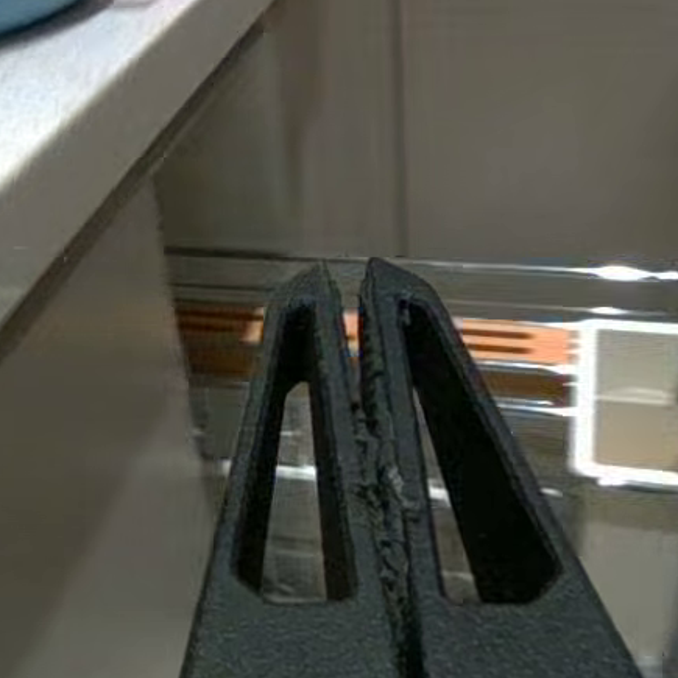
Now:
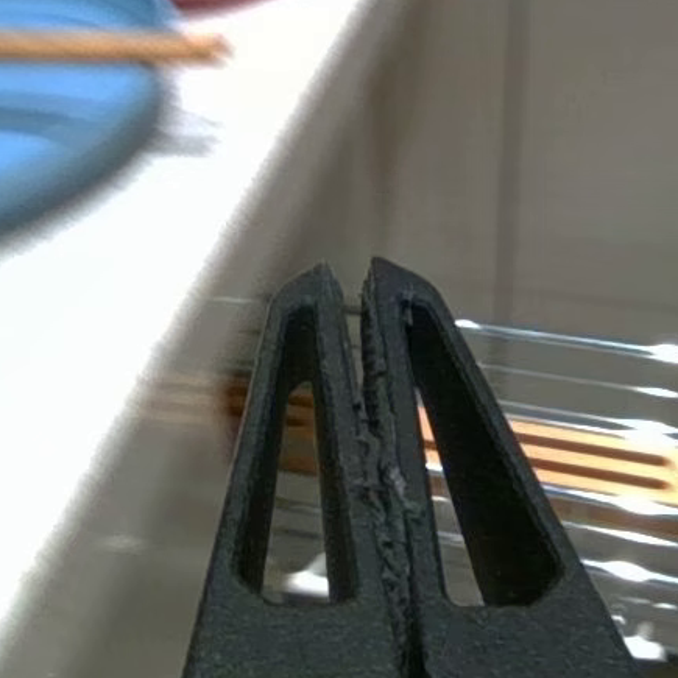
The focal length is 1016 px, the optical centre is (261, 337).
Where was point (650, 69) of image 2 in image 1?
[502, 43]
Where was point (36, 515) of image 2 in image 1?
[17, 133]
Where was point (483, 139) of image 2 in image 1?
[376, 112]
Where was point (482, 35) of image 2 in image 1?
[367, 21]
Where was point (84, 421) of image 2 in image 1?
[49, 101]
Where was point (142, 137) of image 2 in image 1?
[89, 1]
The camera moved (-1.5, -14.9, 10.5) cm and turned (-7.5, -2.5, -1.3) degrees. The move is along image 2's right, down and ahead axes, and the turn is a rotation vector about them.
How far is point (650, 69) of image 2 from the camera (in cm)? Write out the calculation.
Same point in image 1: (502, 43)
Lens distortion: small
Corrected for the turn = (502, 43) rotated by (7.5, 2.5, 1.3) degrees = (571, -106)
Disparity in y = -106 − 69 = -175 px
Pixels from centre = -106 − 337 = -443 px
Depth = (focal length × move down − pixels from centre × move ahead) ÷ disparity = (1016 × (-14.9) − (-443) × 10.5) ÷ (-175) = (-15138.4 − (-4651.5)) ÷ (-175) = -10486.9 ÷ (-175) = 59.9 cm
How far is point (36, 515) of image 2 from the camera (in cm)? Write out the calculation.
Same point in image 1: (17, 133)
Lens distortion: small
Corrected for the turn = (17, 133) rotated by (7.5, 2.5, 1.3) degrees = (62, -12)
Disparity in y = -12 − 515 = -527 px
Pixels from centre = -12 − 337 = -349 px
Depth = (focal length × move down − pixels from centre × move ahead) ÷ disparity = (1016 × (-14.9) − (-349) × 10.5) ÷ (-527) = (-15138.4 − (-3664.5)) ÷ (-527) = -11473.9 ÷ (-527) = 21.8 cm
